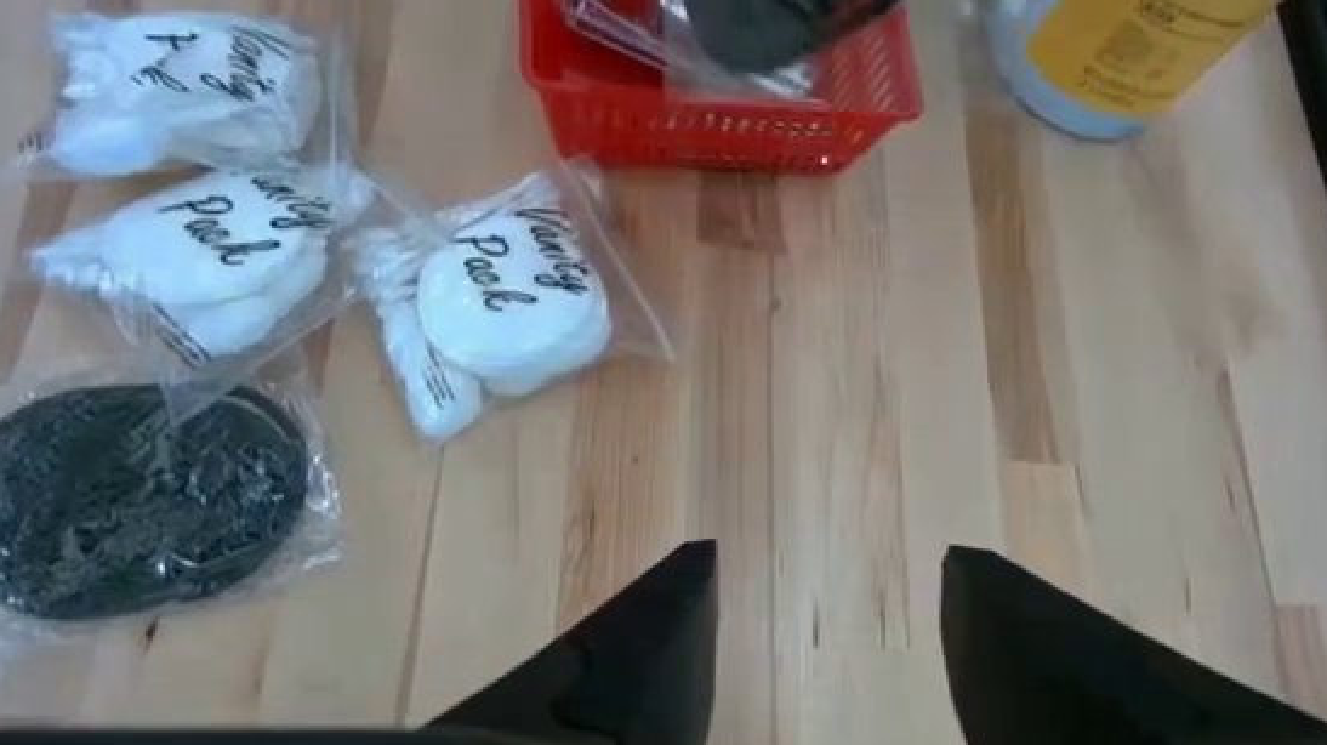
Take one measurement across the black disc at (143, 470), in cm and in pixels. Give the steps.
Physical size ≈ 7.2 cm
Edges: (143, 387), (143, 610)
Size in the image = 610 - 387 = 223 px
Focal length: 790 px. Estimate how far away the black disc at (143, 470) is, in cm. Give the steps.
Depth = focal length × physical size / size in the image = 790 × 7.2 / 223 = 25.5 cm
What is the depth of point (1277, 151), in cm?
44.1
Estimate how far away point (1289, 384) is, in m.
0.387
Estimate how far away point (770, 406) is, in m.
0.315
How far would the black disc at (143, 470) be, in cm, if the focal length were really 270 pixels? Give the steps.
Depth = focal length × physical size / size in the image = 270 × 7.2 / 223 = 8.7 cm
